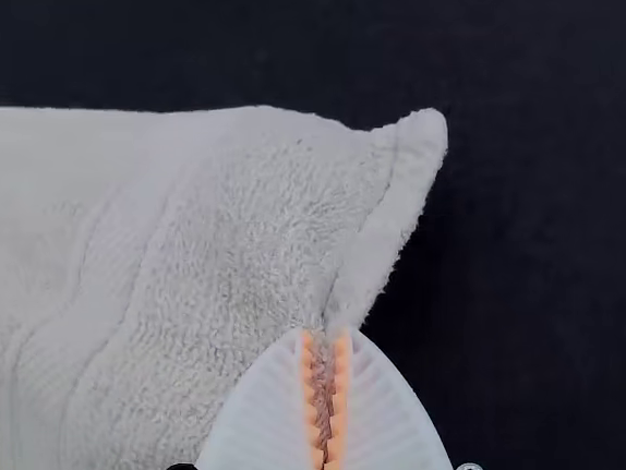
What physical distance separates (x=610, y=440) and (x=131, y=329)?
14.4 centimetres

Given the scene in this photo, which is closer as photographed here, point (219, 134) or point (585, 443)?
point (585, 443)

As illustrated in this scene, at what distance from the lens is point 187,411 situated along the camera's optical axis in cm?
16.0

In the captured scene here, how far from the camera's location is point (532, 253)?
0.536 ft

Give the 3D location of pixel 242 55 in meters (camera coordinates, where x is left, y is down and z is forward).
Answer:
(0.027, -0.070, 0.223)

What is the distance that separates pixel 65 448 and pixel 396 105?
157 mm

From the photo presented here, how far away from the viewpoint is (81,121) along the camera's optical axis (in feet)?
0.740

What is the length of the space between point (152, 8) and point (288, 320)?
17.4cm

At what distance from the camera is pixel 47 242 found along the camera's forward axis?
202 mm

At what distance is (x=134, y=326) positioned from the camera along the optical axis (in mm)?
176

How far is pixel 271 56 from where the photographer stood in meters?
0.219

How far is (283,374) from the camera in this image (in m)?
0.131

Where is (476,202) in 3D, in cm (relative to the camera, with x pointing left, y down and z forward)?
(-4.9, -1.0, 17.5)

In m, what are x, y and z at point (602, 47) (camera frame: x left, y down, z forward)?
(-0.109, -0.072, 0.192)

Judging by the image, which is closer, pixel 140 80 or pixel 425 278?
pixel 425 278

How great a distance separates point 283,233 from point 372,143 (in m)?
0.038

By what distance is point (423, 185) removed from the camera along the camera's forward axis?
0.165 m

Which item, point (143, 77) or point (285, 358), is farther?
point (143, 77)

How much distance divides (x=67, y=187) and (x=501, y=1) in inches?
7.22

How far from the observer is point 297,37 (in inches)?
8.69

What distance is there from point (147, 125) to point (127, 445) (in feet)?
0.384
